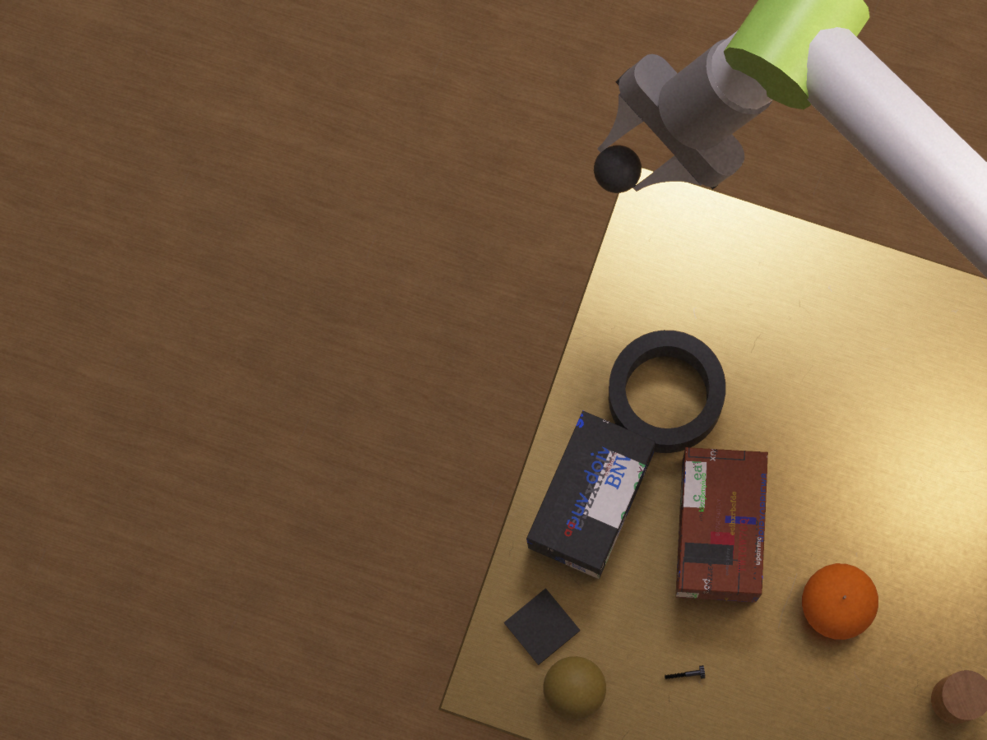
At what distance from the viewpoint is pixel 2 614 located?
10.368 ft

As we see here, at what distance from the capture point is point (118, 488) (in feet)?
10.454

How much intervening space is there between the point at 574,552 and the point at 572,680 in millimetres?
113

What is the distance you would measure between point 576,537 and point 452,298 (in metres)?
1.107

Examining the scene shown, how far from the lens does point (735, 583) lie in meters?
2.135

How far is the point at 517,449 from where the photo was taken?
3177 mm

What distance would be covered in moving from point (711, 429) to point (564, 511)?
169mm

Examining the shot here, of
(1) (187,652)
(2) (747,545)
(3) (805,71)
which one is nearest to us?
(3) (805,71)

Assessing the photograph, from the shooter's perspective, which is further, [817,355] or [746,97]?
[817,355]

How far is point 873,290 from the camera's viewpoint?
225.7 centimetres

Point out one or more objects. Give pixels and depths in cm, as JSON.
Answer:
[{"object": "box", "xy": [721, 524], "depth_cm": 214.5}]

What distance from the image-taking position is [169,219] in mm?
3254

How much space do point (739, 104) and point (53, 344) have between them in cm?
159.2

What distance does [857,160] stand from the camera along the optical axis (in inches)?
127.32

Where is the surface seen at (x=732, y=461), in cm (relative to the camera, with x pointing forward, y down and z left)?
(215.5, 8.2, -21.2)

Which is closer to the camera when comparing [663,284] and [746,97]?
[746,97]

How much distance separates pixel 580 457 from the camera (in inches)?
85.03

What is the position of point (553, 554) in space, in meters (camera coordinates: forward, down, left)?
(2.182, 0.166, -0.054)
